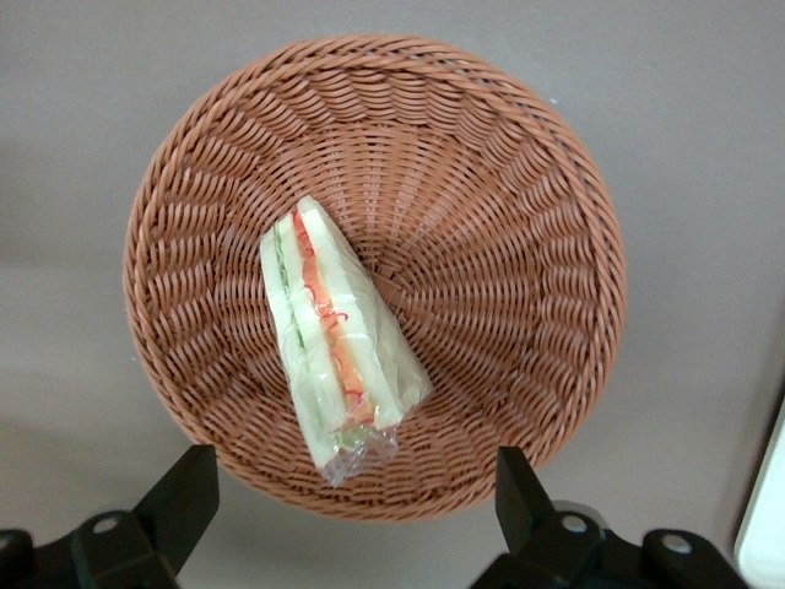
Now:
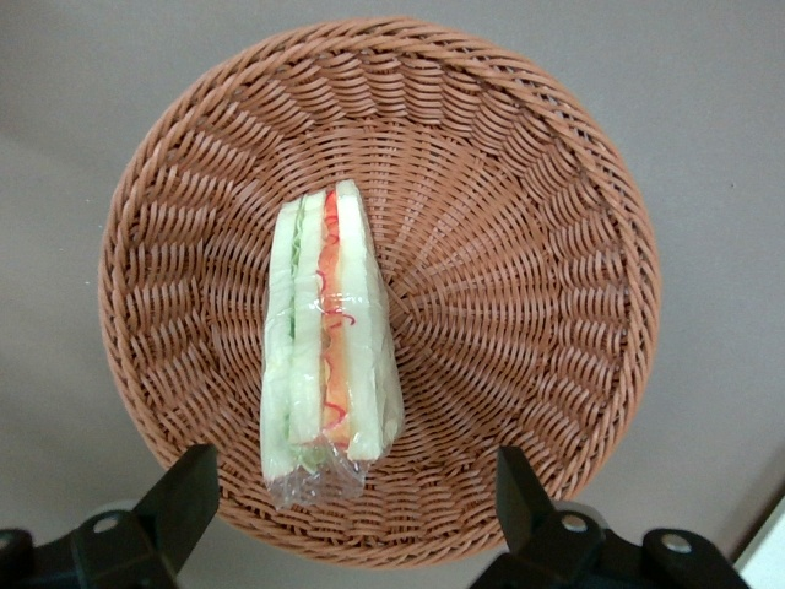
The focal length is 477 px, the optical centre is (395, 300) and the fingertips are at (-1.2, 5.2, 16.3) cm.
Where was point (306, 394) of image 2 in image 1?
[325, 390]
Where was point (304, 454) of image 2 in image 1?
[341, 438]
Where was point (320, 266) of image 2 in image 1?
[305, 280]
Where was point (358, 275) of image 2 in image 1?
[339, 276]
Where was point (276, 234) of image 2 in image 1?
[263, 264]
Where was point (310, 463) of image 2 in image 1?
[348, 443]
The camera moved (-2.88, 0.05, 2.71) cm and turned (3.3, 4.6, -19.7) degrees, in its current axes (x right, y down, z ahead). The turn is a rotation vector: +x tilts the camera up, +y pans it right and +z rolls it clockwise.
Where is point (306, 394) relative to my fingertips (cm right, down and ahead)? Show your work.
Same point in image 1: (325, 390)
Lens distortion: small
Corrected for the turn = (325, 390) rotated by (-3.3, -4.6, 19.7) degrees = (253, 384)
Disparity in x = 253 - 306 = -53 px
Pixels from centre = 253 - 395 = -142 px
Depth = (focal length * move right - pixels from centre * move ahead) / disparity = (477 * (-2.88) - (-142) * 2.71) / (-53) = (-1373.76 - (-384.82)) / (-53) = -988.94 / (-53) = 18.7 cm
Right of the camera = (x - centre x) * depth / focal length = (306 - 395) * 18.7 / 477 = -3.5 cm
Down from the camera = (y - centre y) * depth / focal length = (394 - 300) * 18.7 / 477 = 3.7 cm
From the fingertips = (right, down, depth) - fingertips = (-3.5, 3.7, 18.7) - (-1.2, 5.2, 16.3) = (-2.3, -1.5, 2.4) cm
Between the fingers? no
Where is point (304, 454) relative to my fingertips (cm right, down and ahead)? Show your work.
Same point in image 1: (341, 438)
Lens distortion: small
Corrected for the turn = (341, 438) rotated by (-3.3, -4.6, 19.7) degrees = (251, 436)
Disparity in x = 251 - 304 = -53 px
Pixels from centre = 251 - 395 = -144 px
Depth = (focal length * move right - pixels from centre * move ahead) / disparity = (477 * (-2.88) - (-144) * 2.71) / (-53) = (-1373.76 - (-390.24)) / (-53) = -983.52 / (-53) = 18.6 cm
Right of the camera = (x - centre x) * depth / focal length = (304 - 395) * 18.6 / 477 = -3.5 cm
Down from the camera = (y - centre y) * depth / focal length = (454 - 300) * 18.6 / 477 = 6.0 cm
From the fingertips = (right, down, depth) - fingertips = (-3.5, 6.0, 18.6) - (-1.2, 5.2, 16.3) = (-2.3, 0.8, 2.3) cm
Between the fingers? no
